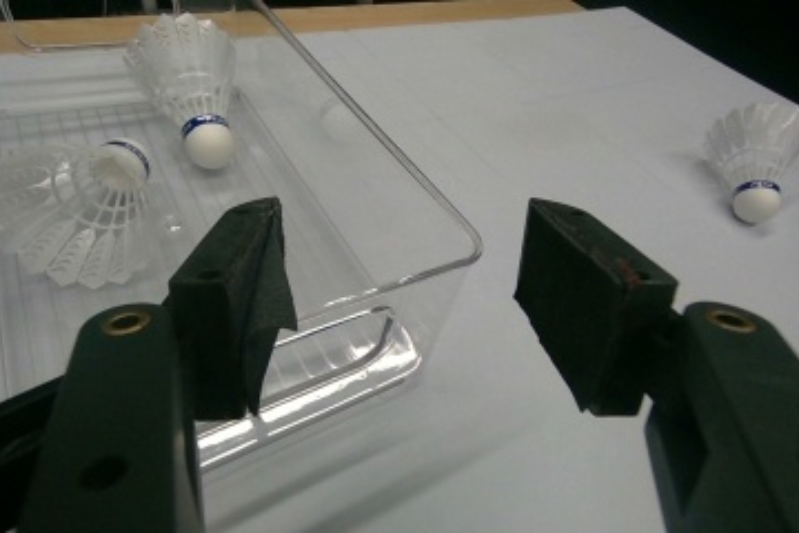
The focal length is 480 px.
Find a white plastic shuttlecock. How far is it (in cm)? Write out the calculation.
Position in the image: (757, 138)
Endpoints: (733, 194), (773, 102)
Size in the image = √((773 − 733)² + (194 − 102)²) = 100 px
Actual size ≈ 6.9 cm
Depth = focal length × actual size / size in the image = 480 × 6.9 / 100 = 33.1 cm
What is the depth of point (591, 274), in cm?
8.5
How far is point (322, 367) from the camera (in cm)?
20.4
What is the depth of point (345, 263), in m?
0.247
